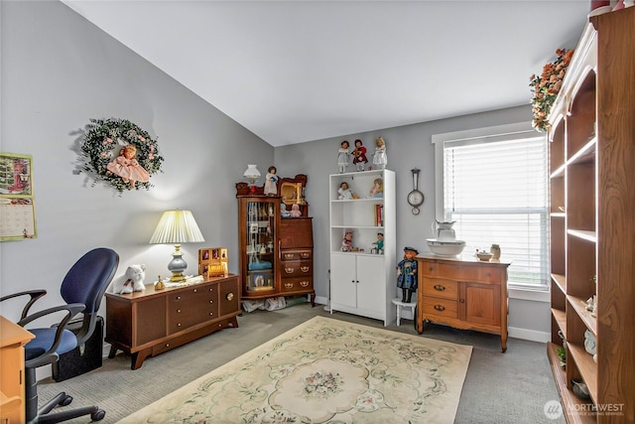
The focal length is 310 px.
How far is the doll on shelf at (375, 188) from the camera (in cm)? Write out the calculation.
Endpoints: (377, 178), (377, 197)
True span ≈ 23.9 cm
Apparent span = 197 − 178 = 19 px
Distance from the camera = focal length × true span / apparent span = 310 × 23.9 / 19 = 389.9 cm
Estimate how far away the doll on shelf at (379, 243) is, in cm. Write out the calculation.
Endpoints: (378, 232), (378, 253)
True span ≈ 26.0 cm
Apparent span = 253 − 232 = 21 px
Distance from the camera = focal length × true span / apparent span = 310 × 26.0 / 21 = 383.8 cm
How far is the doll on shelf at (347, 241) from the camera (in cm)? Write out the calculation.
Endpoints: (347, 229), (347, 251)
True span ≈ 29.8 cm
Apparent span = 251 − 229 = 22 px
Distance from the camera = focal length × true span / apparent span = 310 × 29.8 / 22 = 419.9 cm
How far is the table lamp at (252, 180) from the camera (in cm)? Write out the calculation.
Endpoints: (249, 164), (254, 192)
True span ≈ 38.2 cm
Apparent span = √((254 − 249)² + (192 − 164)²) = 28 px
Distance from the camera = focal length × true span / apparent span = 310 × 38.2 / 28 = 422.9 cm
